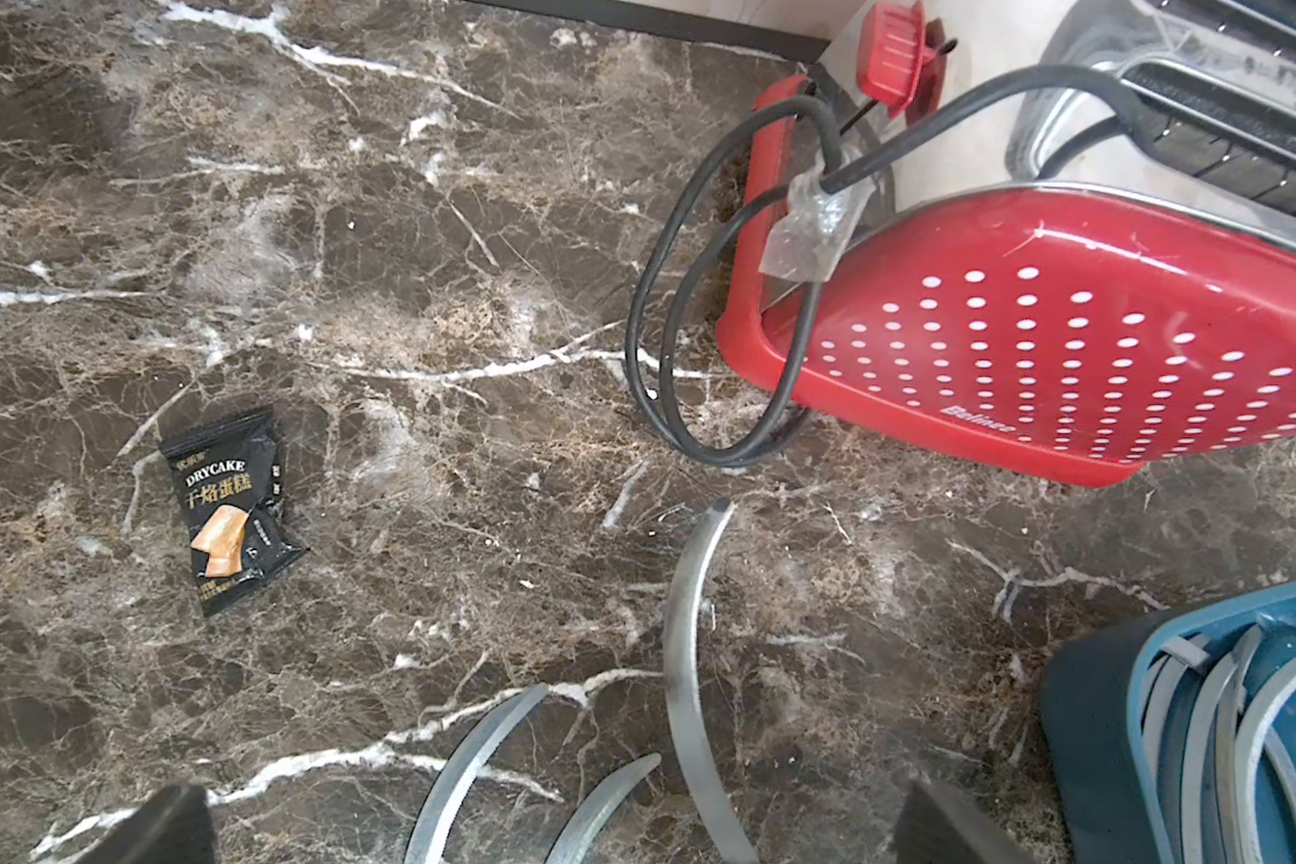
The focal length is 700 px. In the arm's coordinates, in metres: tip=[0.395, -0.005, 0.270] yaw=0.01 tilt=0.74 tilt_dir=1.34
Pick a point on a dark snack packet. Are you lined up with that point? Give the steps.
Dark snack packet: pixel (221, 458)
Where the gripper would land if lowered vertically: (444, 676)
Offset right in the image ≈ -0.106 m
Offset up in the image ≈ 0.093 m
Image right, in the arm's axes = (cos(yaw), sin(yaw)) = (cos(0.01), sin(0.01)) = (1.000, 0.010)
Image up, in the arm's axes = (-sin(yaw), cos(yaw)) = (-0.010, 1.000)
Move = offset right × image right + offset up × image up = -0.106 × (1.000, 0.010) + 0.093 × (-0.010, 1.000) = (-0.107, 0.092) m
New position = tip + move = (0.395, -0.005) + (-0.107, 0.092) = (0.288, 0.087) m
Distance to move = √((-0.107)² + 0.092²) = 0.141 m
Lined up (within 0.02 m)? 0.141 ≥ 0.02, so no
